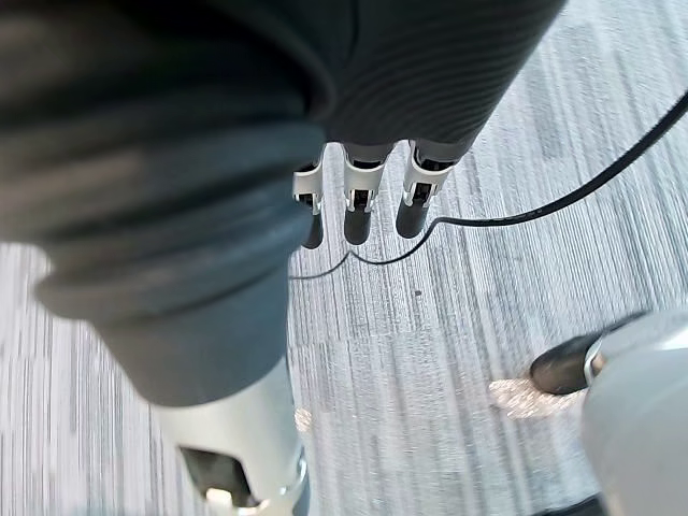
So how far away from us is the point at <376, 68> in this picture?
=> 0.063 m.
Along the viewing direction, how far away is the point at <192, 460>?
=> 0.075 m.
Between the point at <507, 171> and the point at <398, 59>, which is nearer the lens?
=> The point at <398, 59>.
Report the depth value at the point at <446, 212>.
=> 0.585 m.
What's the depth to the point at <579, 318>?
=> 0.507 m.
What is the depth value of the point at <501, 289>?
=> 0.545 m.
